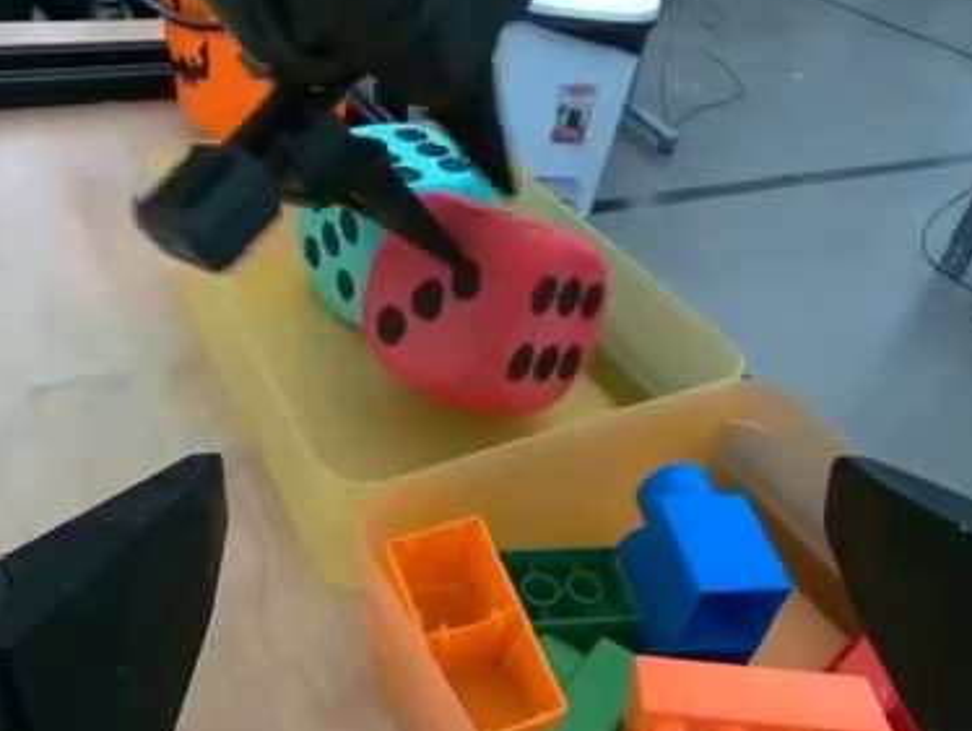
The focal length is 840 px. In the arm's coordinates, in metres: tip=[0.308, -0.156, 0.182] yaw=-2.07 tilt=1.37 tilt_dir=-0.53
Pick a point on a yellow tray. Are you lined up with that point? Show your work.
Yellow tray: pixel (661, 357)
Going straight down, the gripper lands: below the image
Error right in the image ≈ 0.099 m
Error up in the image ≈ 0.237 m
Image right, in the arm's axes = (cos(yaw), sin(yaw)) = (cos(-2.07), sin(-2.07)) = (-0.479, -0.878)
Image up, in the arm's axes = (-sin(yaw), cos(yaw)) = (0.878, -0.479)
Move = error right × image right + error up × image up = 0.099 × (-0.479, -0.878) + 0.237 × (0.878, -0.479) = (0.161, -0.200) m
Target = tip + move = (0.308, -0.156) + (0.161, -0.200) = (0.469, -0.356) m
Distance to move = √(0.161² + (-0.200)²) = 0.257 m
Lined up (within 0.02 m)? 0.257 ≥ 0.02, so no
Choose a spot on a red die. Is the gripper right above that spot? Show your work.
Red die: pixel (489, 310)
Going straight down, the gripper lands: below the image
Error right in the image ≈ 0.014 m
Error up in the image ≈ 0.202 m
Image right, in the arm's axes = (cos(yaw), sin(yaw)) = (cos(-2.07), sin(-2.07)) = (-0.479, -0.878)
Image up, in the arm's axes = (-sin(yaw), cos(yaw)) = (0.878, -0.479)
Move = error right × image right + error up × image up = 0.014 × (-0.479, -0.878) + 0.202 × (0.878, -0.479) = (0.171, -0.109) m
Target = tip + move = (0.308, -0.156) + (0.171, -0.109) = (0.479, -0.265) m
Distance to move = √(0.171² + (-0.109)²) = 0.203 m
Lined up (within 0.02 m)? 0.203 ≥ 0.02, so no
